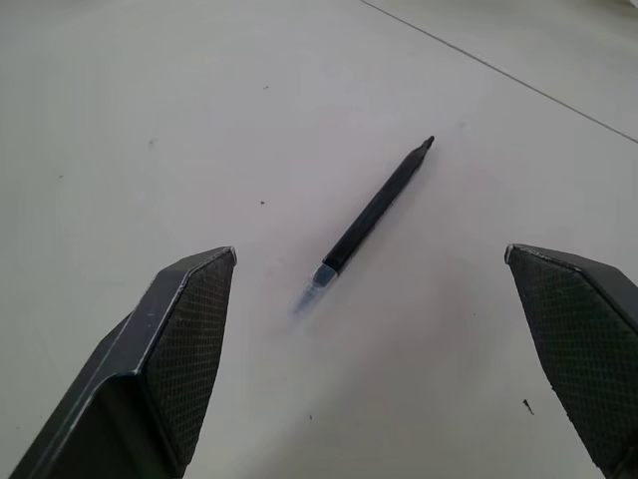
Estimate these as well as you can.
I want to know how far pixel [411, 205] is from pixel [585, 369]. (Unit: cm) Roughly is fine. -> about 14 cm
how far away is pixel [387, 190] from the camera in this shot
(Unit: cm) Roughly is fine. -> about 20 cm
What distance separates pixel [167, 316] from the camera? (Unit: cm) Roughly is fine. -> about 7 cm
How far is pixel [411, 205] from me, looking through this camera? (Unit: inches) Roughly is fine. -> about 8 in
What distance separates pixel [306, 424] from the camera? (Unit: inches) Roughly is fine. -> about 6 in
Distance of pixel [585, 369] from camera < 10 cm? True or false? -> true
